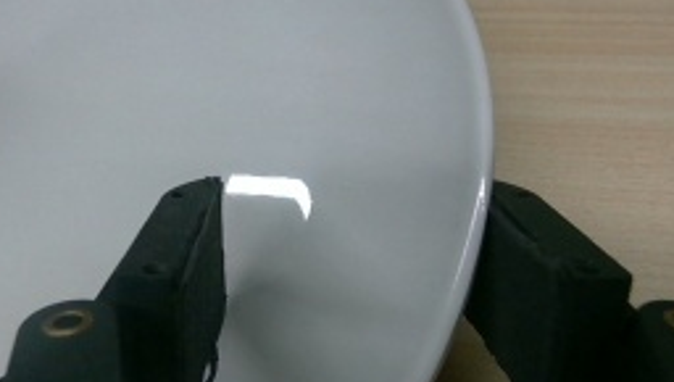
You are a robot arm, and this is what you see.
**Question:** Could you figure out which of the point at (254,293) and the point at (298,143) is farther away? Answer in JSON.
**Answer:** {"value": "point at (298,143)"}

**Question:** From where this photo was taken, how far away is the point at (56,6)? I need it in centimeters. Answer in JSON.
**Answer:** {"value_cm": 18.0}

**Question:** Can you tell how far the point at (125,72) is from the camera? I need it in centimeters. Answer in JSON.
**Answer:** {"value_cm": 17.0}

**Question:** How far away from the viewer does the point at (638,25) sit? I need it in centimeters. Answer in JSON.
**Answer:** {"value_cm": 15.1}

**Question:** How much distance separates the camera from the point at (635,188)? I need it in centimeters. Answer in JSON.
**Answer:** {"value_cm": 13.1}

